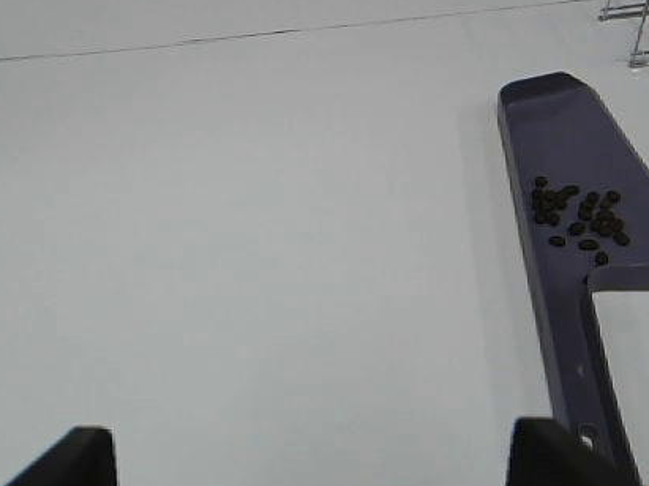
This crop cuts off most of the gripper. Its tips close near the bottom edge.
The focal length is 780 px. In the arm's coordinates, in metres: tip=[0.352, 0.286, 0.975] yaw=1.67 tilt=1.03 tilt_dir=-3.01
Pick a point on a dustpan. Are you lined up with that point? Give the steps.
Dustpan: pixel (594, 245)
Going straight down, the gripper lands: below the picture
Gap right in the picture ≈ 0.170 m
Gap up in the picture ≈ 0.260 m
Picture right, in the arm's axes = (cos(yaw), sin(yaw)) = (cos(1.67), sin(1.67)) = (-0.099, 0.995)
Picture up, in the arm's axes = (-sin(yaw), cos(yaw)) = (-0.995, -0.099)
Move = gap right × picture right + gap up × picture up = 0.170 × (-0.099, 0.995) + 0.260 × (-0.995, -0.099) = (-0.276, 0.143) m
New position = tip + move = (0.352, 0.286) + (-0.276, 0.143) = (0.076, 0.429) m
Distance to move = √((-0.276)² + 0.143²) = 0.311 m
Lined up (within 0.02 m)? 0.311 ≥ 0.02, so no
